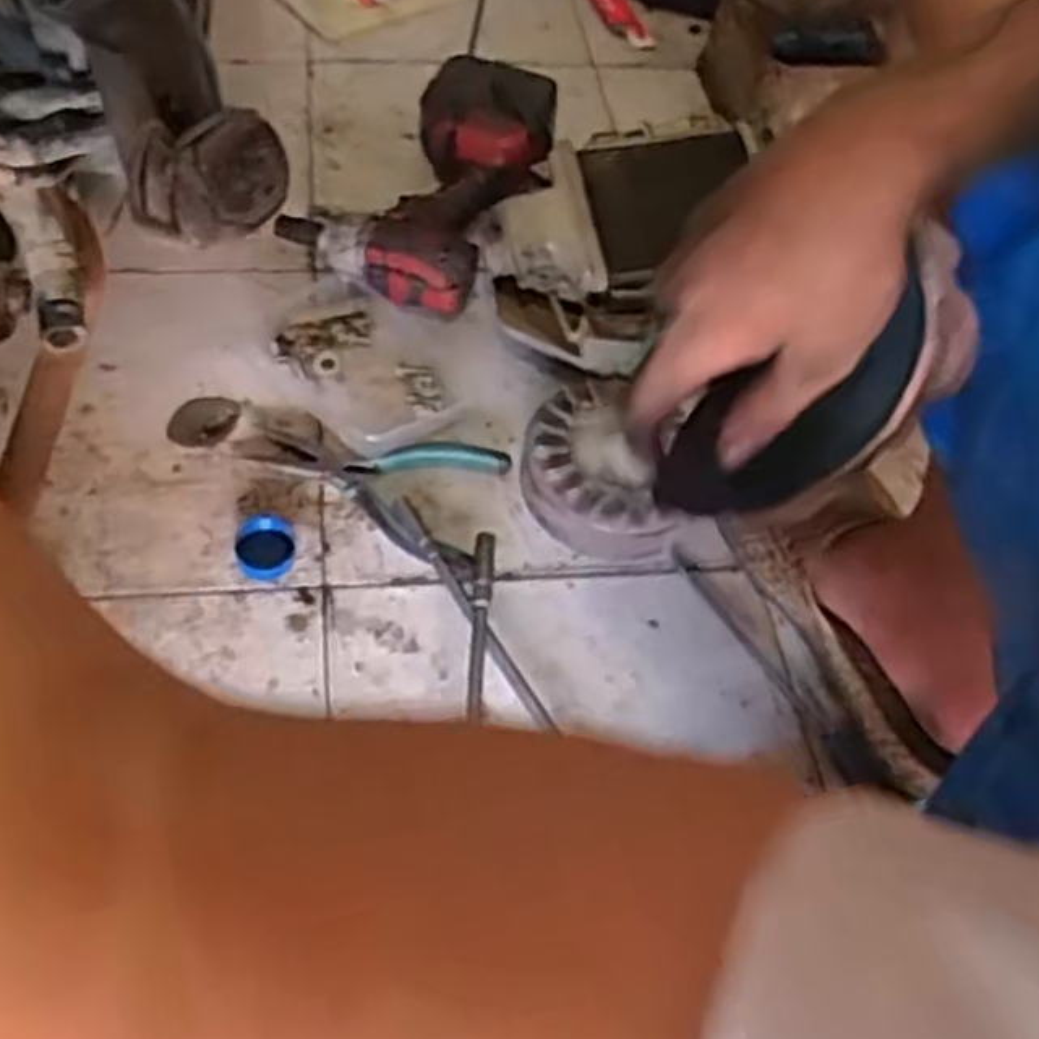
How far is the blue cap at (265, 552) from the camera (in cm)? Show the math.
Opposite edges: (264, 514), (264, 581)
True size ≈ 4.4 cm
Size in pixels = 581 − 514 = 67 px
Focal length ≈ 1090 px
Distance from the camera = focal length × true size ÷ size in pixels = 1090 × 4.4 ÷ 67 = 71.6 cm
